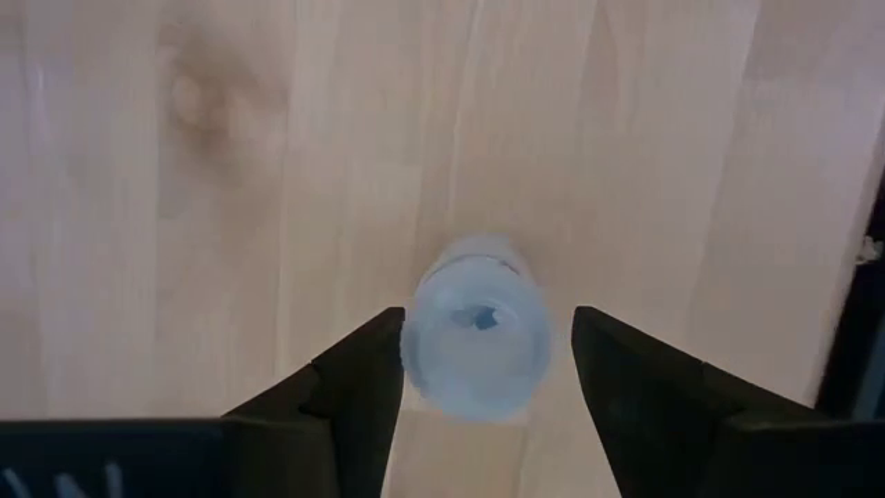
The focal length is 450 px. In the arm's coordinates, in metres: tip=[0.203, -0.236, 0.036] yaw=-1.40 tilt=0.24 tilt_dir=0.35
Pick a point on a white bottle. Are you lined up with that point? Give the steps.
White bottle: at (474, 346)
Spot straight below the gripper: (487, 331)
Error right in the image ≈ -0.004 m
Error up in the image ≈ 0.002 m
Image right, in the arm's axes = (cos(yaw), sin(yaw)) = (cos(-1.40), sin(-1.40)) = (0.170, -0.985)
Image up, in the arm's axes = (-sin(yaw), cos(yaw)) = (0.985, 0.170)
Move = error right × image right + error up × image up = -0.004 × (0.170, -0.985) + 0.002 × (0.985, 0.170) = (0.001, 0.004) m
New position = tip + move = (0.203, -0.236) + (0.001, 0.004) = (0.204, -0.232) m
Distance to move = √(0.001² + 0.004²) = 0.004 m
Lined up (within 0.02 m)? 0.004 < 0.02, so yes
